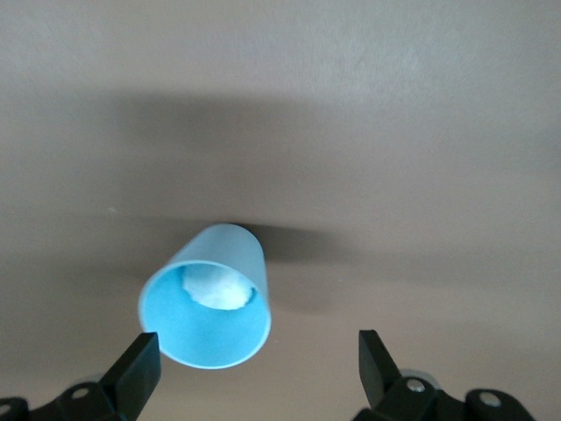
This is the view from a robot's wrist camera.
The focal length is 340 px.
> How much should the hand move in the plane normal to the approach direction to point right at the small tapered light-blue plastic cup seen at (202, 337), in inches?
Left: 1.7 in; down: 1.4 in.
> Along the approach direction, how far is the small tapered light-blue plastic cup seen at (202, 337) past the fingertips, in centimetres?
6.7 cm.
